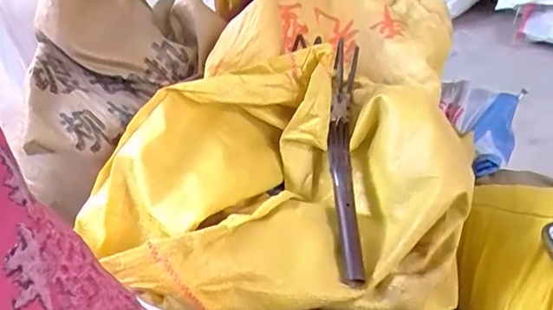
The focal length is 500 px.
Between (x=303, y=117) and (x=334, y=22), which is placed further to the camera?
(x=334, y=22)

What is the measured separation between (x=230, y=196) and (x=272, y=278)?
0.299 feet

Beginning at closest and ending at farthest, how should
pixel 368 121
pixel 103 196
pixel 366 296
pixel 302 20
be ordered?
pixel 366 296, pixel 103 196, pixel 368 121, pixel 302 20

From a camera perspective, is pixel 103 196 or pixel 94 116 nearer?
pixel 103 196

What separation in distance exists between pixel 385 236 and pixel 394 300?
56mm

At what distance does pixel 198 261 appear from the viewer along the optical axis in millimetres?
368

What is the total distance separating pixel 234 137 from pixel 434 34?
30.4cm

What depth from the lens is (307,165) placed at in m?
0.492

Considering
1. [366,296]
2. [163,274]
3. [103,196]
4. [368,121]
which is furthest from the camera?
[368,121]

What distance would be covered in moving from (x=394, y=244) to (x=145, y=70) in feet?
1.110

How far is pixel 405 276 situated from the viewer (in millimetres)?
411

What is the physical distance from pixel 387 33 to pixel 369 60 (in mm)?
46

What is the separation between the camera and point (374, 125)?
1.577 ft

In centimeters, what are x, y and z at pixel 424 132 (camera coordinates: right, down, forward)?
(13.1, -2.0, 44.1)

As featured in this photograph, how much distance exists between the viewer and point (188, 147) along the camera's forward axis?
453 millimetres

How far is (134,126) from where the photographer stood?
45.1cm

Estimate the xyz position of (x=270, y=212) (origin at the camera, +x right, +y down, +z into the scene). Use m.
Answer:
(-0.005, 0.049, 0.419)

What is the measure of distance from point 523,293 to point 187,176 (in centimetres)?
31.3

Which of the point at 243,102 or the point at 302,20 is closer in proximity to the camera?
the point at 243,102

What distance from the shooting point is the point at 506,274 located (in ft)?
1.528

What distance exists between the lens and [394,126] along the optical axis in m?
0.449

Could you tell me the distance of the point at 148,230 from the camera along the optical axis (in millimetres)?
443

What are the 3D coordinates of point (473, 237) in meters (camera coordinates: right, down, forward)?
(0.203, 0.085, 0.511)
